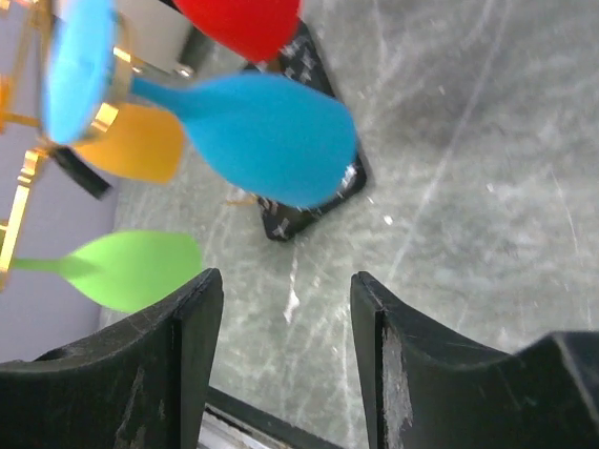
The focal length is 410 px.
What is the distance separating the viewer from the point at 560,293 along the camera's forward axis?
0.294 metres

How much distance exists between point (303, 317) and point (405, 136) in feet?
0.717

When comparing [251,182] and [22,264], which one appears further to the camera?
[22,264]

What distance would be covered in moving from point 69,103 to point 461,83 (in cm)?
32.0

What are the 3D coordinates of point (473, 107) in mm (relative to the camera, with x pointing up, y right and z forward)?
(102, 153, 361)

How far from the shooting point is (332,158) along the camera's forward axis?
0.270 metres

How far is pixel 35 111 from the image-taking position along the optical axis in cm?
75.0

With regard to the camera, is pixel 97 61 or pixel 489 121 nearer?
pixel 97 61

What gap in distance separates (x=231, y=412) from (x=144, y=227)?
0.370 metres

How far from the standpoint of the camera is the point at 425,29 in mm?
407

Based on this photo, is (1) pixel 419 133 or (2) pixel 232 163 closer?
(2) pixel 232 163

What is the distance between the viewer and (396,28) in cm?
43.0

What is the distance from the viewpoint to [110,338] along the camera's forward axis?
8.7 cm

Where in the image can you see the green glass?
[131,266]

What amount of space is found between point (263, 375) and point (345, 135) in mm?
323

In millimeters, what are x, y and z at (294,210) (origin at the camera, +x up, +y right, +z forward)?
(15, -5, 460)

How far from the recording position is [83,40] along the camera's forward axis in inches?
7.19

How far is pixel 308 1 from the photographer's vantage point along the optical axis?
0.529m
